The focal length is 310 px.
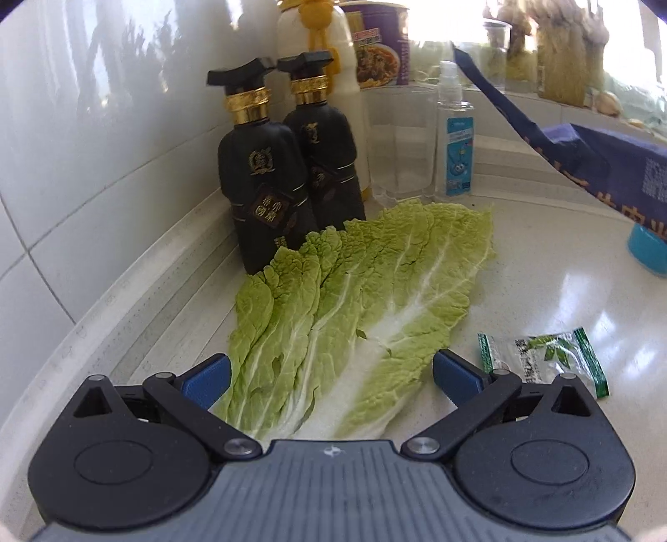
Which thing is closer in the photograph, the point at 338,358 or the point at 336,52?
the point at 338,358

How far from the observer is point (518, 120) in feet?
0.457

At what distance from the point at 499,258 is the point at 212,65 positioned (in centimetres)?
27.7

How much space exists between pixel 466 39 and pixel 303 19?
0.722 ft

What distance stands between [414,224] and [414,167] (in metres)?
0.096

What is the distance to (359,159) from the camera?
27.0 cm

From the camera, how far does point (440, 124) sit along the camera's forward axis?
252mm

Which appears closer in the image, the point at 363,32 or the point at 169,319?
the point at 169,319

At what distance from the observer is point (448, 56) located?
0.934ft

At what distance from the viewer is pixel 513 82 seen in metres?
0.268

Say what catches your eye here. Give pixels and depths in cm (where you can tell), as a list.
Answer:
- flat green cabbage leaf (354,300): 18.3 cm
- purple noodle cup (377,50): 27.3 cm
- small spray bottle (455,138): 25.9 cm
- small green-and-clear sachet (546,359)
- clear glass (398,142)

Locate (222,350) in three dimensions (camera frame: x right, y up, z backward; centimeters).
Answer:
(-7.0, -4.8, -17.8)

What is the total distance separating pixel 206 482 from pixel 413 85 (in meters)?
0.353

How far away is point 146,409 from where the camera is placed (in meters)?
0.073

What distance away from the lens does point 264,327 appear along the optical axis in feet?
0.598

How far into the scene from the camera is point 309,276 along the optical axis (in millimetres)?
209

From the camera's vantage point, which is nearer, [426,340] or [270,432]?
[270,432]

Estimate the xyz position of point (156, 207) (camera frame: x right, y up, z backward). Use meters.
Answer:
(-0.117, 0.044, -0.172)
